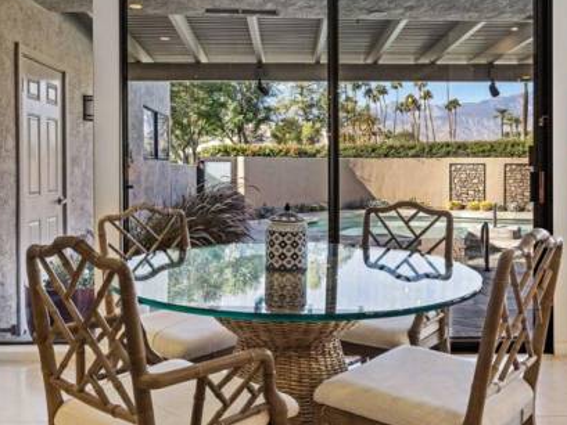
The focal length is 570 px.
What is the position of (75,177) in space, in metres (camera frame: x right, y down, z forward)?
(-1.90, -0.32, 5.16)

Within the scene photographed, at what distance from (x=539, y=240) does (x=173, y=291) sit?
3.62 ft

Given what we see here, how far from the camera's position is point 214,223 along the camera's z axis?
3.93 m

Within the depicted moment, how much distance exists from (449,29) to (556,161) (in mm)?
1084

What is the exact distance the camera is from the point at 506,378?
172cm

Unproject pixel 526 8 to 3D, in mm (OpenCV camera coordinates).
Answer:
(1555, -1310, 3600)

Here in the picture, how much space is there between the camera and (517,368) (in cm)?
181

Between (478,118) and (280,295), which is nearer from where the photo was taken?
(280,295)

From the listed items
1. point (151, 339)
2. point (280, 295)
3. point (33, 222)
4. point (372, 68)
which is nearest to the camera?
point (280, 295)

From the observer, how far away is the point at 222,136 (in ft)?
12.4

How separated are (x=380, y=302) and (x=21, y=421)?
1.97 m

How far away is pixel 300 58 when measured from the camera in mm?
3680

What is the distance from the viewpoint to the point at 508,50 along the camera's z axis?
3.65 meters

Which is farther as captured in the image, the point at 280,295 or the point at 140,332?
the point at 280,295

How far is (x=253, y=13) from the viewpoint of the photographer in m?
3.83

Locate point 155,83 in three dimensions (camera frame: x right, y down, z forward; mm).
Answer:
(-844, -855, 3710)

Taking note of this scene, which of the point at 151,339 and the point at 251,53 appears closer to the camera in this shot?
the point at 151,339

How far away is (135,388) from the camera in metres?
1.29

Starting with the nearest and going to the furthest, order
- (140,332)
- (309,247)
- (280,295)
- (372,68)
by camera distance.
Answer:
(140,332) < (280,295) < (309,247) < (372,68)

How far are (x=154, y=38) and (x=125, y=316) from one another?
2794 mm

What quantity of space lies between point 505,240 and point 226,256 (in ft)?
6.95

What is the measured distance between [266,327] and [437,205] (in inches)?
82.3

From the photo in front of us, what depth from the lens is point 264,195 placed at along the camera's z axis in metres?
3.85
